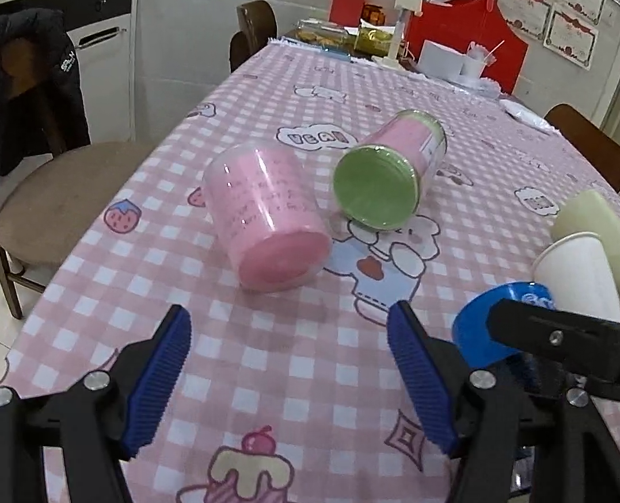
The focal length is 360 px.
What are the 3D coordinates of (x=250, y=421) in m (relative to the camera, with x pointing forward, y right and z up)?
(0.148, -0.026, -0.078)

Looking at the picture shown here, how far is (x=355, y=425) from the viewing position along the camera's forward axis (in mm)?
157

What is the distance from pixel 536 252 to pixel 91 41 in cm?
135.6

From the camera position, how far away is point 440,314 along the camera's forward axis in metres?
0.222

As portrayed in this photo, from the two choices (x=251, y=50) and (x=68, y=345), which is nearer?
(x=68, y=345)

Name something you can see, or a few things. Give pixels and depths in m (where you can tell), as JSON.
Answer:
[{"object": "chair", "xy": [64, 202], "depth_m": 0.637}, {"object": "can", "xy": [486, 322]}, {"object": "pink checked tablecloth", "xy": [285, 351], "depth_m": 0.180}]

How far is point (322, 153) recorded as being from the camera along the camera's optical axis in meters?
0.344

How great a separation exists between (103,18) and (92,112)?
0.366 meters

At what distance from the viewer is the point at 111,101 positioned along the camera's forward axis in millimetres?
1175

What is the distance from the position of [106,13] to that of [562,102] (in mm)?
1889

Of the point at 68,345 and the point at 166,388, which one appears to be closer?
the point at 166,388

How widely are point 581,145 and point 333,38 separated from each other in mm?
819

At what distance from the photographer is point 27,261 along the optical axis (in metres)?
0.545

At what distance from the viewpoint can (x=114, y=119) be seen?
1.243 m

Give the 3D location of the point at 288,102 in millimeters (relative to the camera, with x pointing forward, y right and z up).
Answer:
(434, -27, 195)

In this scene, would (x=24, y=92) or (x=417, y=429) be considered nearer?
(x=417, y=429)

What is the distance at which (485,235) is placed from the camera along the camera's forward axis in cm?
30.3

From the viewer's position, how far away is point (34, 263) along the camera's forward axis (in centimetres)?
54.6
